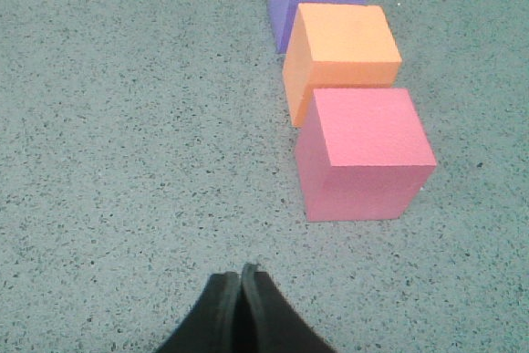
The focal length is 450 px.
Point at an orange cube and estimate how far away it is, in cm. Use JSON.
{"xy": [341, 46], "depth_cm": 28.5}
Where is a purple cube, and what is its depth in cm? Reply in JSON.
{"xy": [280, 22], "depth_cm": 36.1}
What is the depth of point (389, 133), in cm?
25.2
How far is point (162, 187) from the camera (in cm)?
28.8
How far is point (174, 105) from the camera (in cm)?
32.9
